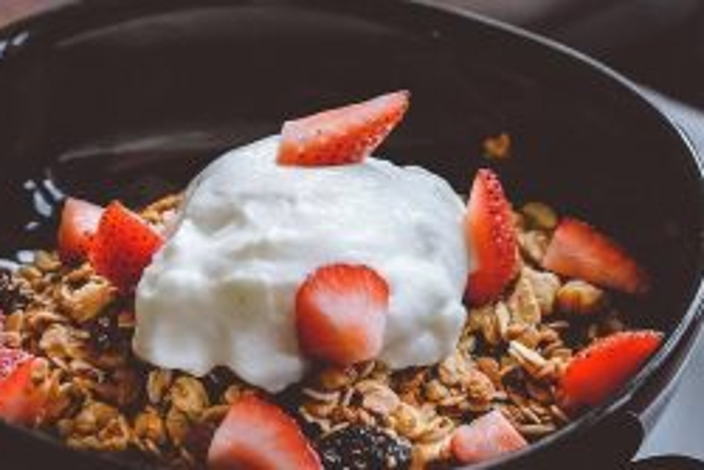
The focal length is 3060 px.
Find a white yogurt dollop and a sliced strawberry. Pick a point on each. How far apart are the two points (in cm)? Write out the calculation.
White yogurt dollop: pixel (285, 246), depth ≈ 57.2 cm
Sliced strawberry: pixel (491, 240), depth ≈ 59.1 cm
Gap in the image plane ≈ 4.1 cm
Depth gap = 59.1 − 57.2 = 1.9 cm
Total distance = √(gap in the image plane² + depth gap²) = √(4.1² + 1.9²) = 4.5 cm
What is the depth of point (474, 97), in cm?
64.0
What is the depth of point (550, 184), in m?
0.638
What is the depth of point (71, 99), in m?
0.646
